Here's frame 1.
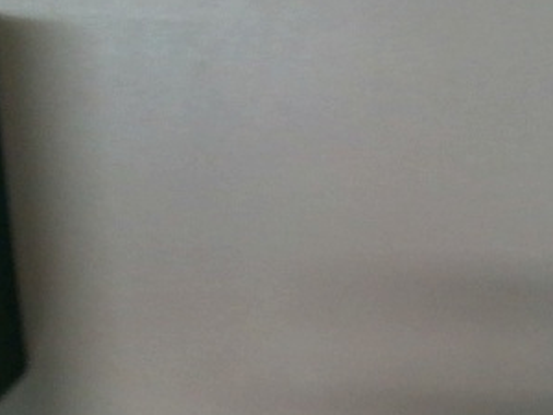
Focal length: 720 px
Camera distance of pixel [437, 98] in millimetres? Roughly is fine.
397
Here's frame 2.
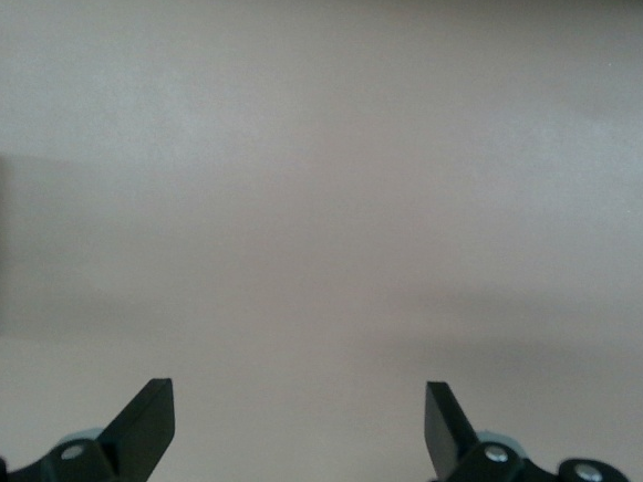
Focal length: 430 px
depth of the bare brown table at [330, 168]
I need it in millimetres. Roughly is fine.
560
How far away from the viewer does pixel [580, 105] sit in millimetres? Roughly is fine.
540
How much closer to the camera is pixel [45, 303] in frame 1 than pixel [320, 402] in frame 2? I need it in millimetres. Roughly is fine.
162
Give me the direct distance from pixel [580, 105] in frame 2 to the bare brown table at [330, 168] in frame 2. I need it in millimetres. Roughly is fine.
335
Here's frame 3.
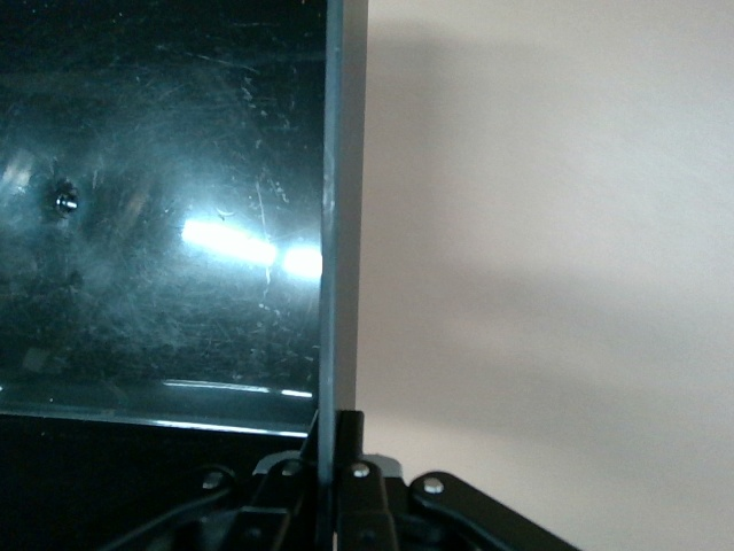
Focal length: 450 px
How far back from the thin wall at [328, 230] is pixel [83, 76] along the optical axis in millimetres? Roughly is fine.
95
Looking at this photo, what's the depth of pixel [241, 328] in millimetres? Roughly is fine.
220
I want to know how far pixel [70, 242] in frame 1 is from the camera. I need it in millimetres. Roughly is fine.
431
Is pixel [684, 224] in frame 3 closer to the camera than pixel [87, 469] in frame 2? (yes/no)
No
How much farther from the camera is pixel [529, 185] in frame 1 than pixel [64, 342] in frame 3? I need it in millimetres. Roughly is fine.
165
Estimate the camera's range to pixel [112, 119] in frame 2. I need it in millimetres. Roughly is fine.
561
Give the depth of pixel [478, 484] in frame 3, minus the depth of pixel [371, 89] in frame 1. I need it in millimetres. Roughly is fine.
-57
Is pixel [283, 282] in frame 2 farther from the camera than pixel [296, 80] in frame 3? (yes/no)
Yes
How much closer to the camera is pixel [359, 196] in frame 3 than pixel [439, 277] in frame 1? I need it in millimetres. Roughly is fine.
250
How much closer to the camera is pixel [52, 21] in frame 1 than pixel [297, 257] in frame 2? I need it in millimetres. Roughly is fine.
156
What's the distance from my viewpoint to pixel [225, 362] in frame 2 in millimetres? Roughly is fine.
596
